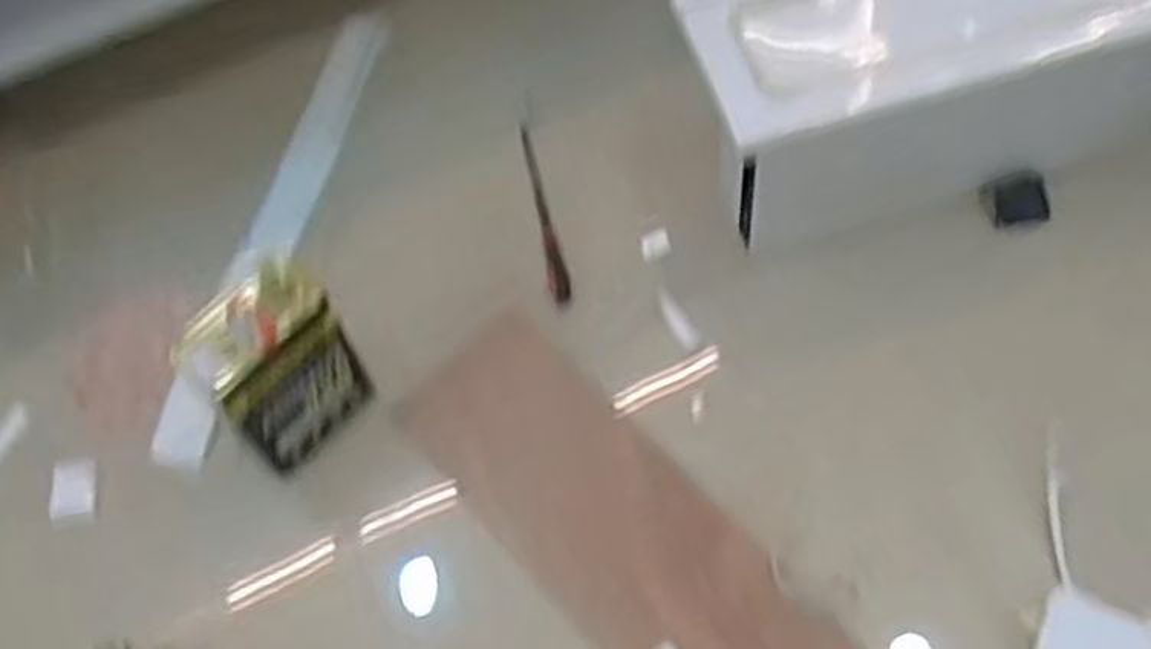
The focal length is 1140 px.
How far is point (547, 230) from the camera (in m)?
1.53
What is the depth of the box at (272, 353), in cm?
131.9
